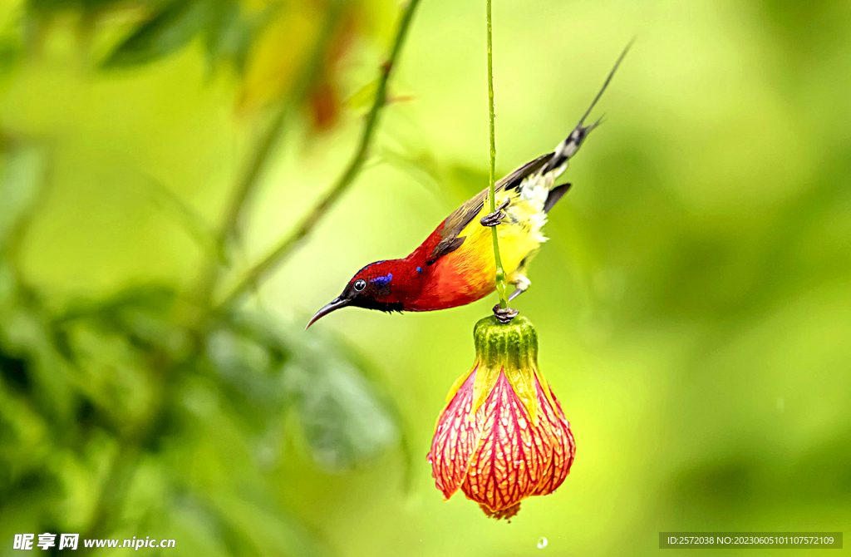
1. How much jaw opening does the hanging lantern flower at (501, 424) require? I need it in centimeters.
4
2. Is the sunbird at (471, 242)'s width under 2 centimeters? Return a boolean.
false
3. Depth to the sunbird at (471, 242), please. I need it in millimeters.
283
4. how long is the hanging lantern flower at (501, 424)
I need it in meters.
0.06
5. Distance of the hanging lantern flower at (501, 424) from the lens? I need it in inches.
10
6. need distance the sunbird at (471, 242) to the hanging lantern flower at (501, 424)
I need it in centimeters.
6
